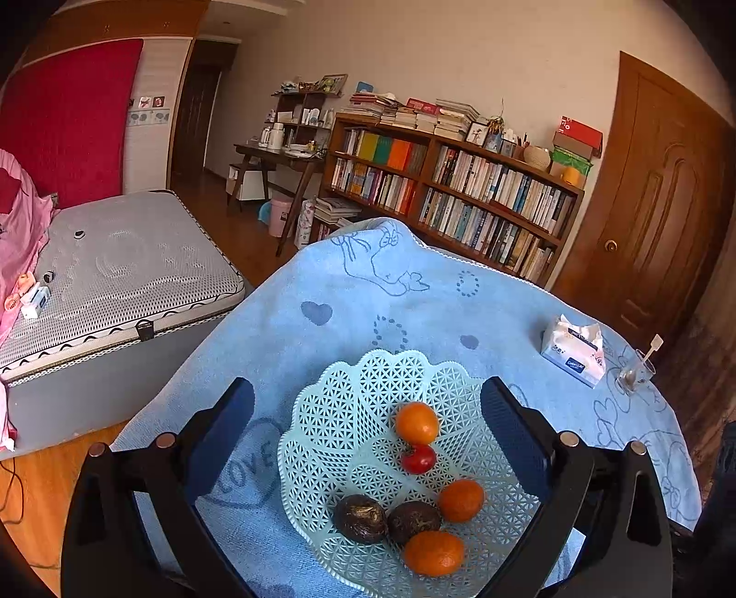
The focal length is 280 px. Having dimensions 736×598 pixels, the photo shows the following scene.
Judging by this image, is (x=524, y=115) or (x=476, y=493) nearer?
(x=476, y=493)

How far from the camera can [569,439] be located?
61 mm

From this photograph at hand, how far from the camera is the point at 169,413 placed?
153mm

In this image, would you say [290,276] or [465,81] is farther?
[465,81]

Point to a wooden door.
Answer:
[653, 216]

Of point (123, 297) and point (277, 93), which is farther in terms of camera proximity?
point (277, 93)

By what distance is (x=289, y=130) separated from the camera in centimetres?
219.8

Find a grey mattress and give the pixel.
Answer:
[120, 272]

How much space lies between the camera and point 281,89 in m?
2.184

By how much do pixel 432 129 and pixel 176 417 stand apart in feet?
5.236

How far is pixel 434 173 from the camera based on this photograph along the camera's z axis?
4.720 feet

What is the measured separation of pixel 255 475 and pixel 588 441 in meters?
0.400

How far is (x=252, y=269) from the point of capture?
1.847m

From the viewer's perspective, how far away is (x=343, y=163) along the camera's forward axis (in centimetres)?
185.7

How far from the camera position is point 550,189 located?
41.13 inches

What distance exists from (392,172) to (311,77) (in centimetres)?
163.0

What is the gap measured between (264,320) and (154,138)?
11.506ft

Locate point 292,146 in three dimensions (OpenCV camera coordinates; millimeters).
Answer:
(-575, -1232, 1959)

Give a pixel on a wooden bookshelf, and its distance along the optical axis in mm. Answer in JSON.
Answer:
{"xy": [456, 193], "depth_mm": 1337}

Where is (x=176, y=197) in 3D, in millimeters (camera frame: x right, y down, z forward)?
(-1404, -772, 1668)
